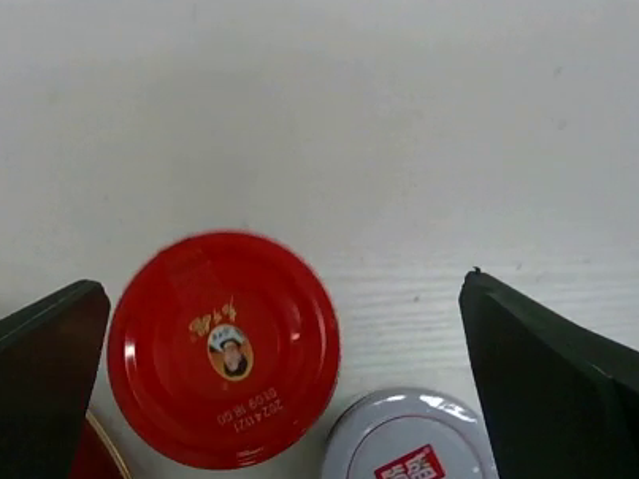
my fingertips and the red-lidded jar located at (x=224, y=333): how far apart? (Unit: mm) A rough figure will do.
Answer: About 33 mm.
